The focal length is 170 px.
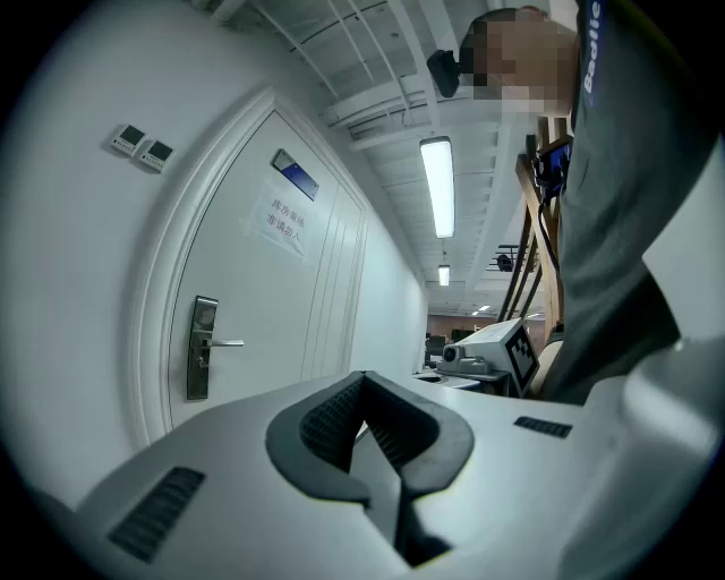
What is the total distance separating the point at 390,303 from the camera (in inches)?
74.82

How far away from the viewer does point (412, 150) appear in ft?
3.86

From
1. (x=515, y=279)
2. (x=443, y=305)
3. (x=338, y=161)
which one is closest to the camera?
(x=338, y=161)

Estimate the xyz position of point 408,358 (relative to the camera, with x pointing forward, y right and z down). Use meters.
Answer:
(2.769, 0.782, 1.196)

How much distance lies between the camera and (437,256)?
2.96 meters

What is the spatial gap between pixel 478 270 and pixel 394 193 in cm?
213.4

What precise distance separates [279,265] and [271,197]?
0.29 metres

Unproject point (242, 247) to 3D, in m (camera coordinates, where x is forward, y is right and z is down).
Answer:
(0.531, -0.429, -0.149)

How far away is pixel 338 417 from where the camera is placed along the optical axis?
0.257ft

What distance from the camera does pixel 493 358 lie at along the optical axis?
135 mm

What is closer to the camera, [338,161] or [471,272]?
[338,161]

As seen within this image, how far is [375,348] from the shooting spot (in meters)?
1.56

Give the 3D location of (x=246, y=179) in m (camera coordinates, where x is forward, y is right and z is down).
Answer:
(0.504, -0.437, -0.413)

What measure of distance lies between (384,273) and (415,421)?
1.70 m

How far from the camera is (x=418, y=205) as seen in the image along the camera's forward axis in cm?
184.4

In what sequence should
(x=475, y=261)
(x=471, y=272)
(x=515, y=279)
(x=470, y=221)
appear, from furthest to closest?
(x=471, y=272) → (x=475, y=261) → (x=470, y=221) → (x=515, y=279)

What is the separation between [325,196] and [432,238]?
6.652 ft

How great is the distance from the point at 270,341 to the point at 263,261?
12.84 inches

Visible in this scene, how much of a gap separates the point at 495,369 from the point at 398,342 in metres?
2.19

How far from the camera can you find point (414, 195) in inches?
66.98

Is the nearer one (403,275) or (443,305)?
(403,275)

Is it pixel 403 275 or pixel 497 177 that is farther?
pixel 403 275

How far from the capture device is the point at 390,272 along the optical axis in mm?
1891
